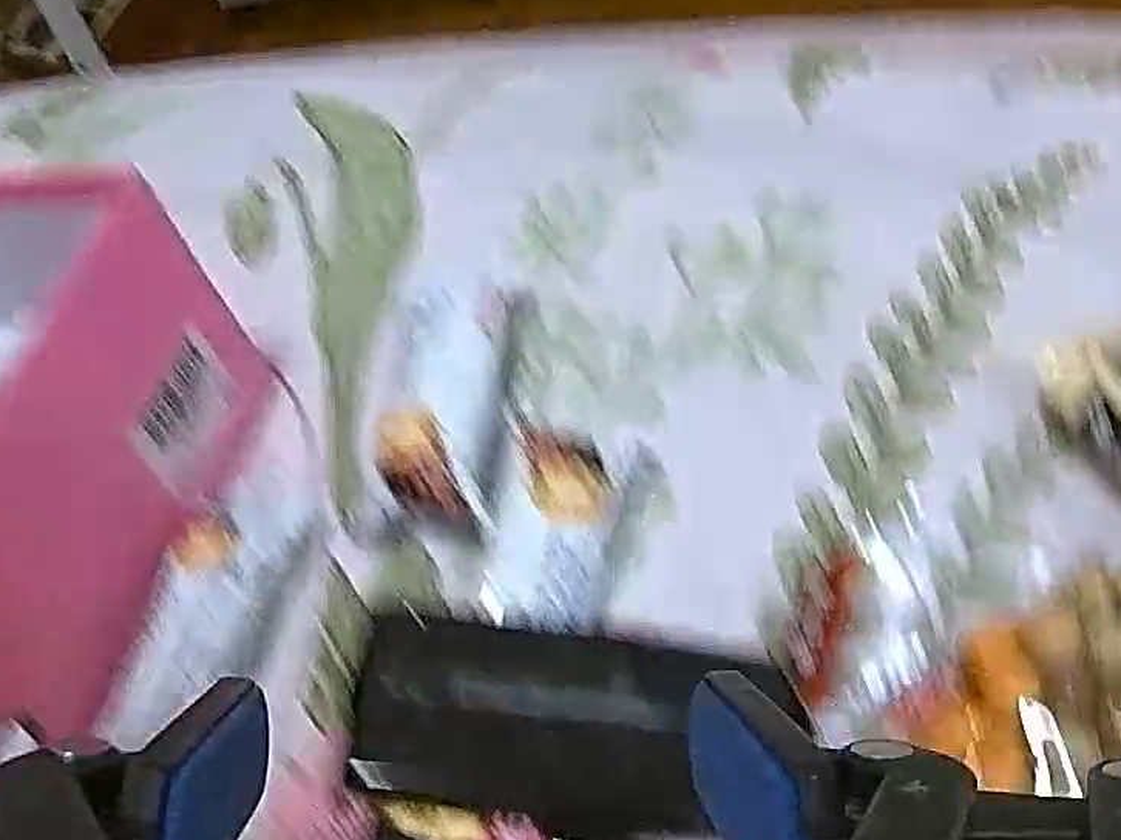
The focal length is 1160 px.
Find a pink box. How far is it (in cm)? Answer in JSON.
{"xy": [125, 399], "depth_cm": 35.6}
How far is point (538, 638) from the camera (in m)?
0.298
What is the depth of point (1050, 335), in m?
0.333
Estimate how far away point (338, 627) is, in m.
0.352
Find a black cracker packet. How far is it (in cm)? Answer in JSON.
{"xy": [555, 726], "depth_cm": 28.5}
